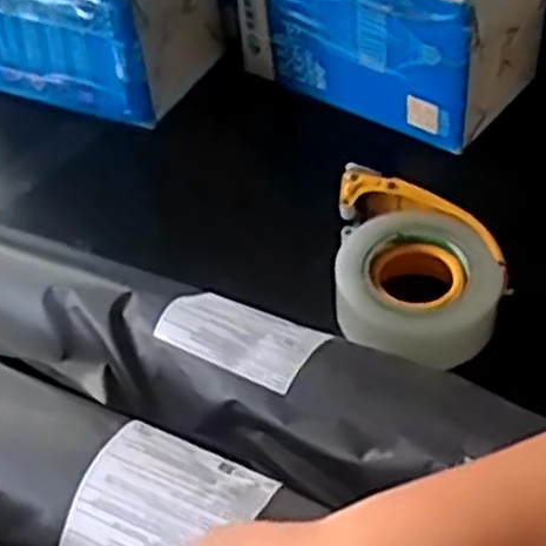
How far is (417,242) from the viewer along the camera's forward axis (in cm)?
71.7

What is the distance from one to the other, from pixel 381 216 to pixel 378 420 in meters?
0.247

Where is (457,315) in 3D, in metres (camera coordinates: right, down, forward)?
(0.136, 0.031, 0.659)

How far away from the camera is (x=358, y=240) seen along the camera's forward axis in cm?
71.0

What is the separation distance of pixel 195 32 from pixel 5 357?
493 millimetres

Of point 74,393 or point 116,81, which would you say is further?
point 116,81

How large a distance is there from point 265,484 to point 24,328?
215mm

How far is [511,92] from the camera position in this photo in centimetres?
87.7

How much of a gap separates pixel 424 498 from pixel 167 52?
703 millimetres

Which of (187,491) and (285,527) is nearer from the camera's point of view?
(285,527)

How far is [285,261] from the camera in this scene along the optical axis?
1.107m

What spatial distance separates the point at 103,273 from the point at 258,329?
0.446ft

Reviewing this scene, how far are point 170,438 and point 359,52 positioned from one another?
1.546 ft

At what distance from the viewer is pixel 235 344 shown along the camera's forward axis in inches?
22.68

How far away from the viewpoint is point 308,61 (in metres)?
0.917

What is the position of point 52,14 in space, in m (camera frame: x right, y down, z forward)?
(-0.220, -0.257, 0.889)

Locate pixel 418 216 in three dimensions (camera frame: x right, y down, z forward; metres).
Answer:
(0.119, -0.046, 0.729)

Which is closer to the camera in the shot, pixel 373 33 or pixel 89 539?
pixel 89 539

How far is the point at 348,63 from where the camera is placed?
88.4cm

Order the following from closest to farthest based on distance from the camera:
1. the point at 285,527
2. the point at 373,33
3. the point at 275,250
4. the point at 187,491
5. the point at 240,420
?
the point at 285,527 → the point at 187,491 → the point at 240,420 → the point at 373,33 → the point at 275,250

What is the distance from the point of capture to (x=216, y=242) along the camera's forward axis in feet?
3.628

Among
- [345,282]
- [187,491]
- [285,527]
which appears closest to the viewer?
[285,527]

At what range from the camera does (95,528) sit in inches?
20.03
